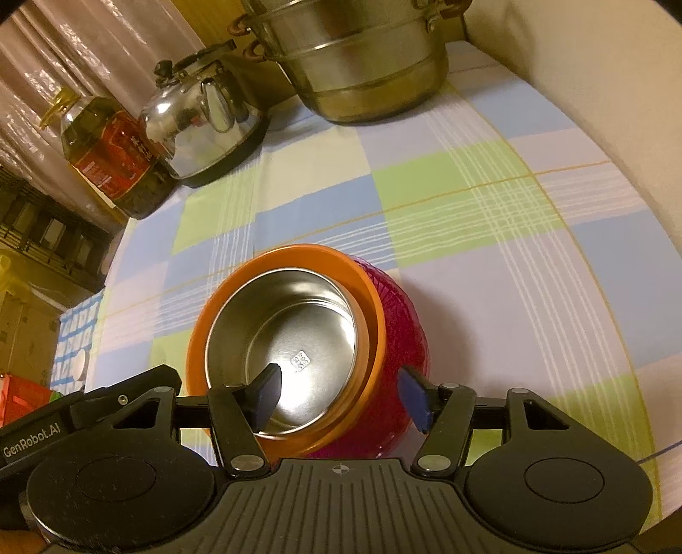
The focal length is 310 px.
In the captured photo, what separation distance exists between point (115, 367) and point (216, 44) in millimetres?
598

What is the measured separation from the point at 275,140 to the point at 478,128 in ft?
1.146

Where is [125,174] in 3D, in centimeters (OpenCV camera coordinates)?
(-42.1, -23.8, 51.1)

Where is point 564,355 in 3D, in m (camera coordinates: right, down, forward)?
(0.181, 0.049, 0.199)

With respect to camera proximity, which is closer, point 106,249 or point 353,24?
point 353,24

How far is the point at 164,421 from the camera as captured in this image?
68 mm

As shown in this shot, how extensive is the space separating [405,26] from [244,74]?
0.365 meters

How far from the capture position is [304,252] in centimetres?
22.4

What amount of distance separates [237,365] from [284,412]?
0.052 m

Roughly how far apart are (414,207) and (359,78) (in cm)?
20.1

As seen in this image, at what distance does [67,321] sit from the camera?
1.244m

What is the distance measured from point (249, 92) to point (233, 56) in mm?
86

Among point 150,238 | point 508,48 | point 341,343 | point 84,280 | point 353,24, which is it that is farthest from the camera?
point 84,280

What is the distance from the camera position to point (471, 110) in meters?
0.369

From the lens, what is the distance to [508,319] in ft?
0.766

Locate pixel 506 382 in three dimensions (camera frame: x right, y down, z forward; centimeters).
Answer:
(13.2, 6.9, 21.2)

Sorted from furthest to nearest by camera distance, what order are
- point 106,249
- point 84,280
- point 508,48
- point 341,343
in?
point 106,249, point 84,280, point 508,48, point 341,343

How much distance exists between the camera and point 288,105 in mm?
578

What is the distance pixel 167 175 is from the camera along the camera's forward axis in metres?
0.591

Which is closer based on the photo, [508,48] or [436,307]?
[436,307]

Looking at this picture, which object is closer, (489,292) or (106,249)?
(489,292)

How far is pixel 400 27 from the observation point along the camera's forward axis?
290 mm

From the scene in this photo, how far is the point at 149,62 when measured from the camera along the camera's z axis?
3.457ft
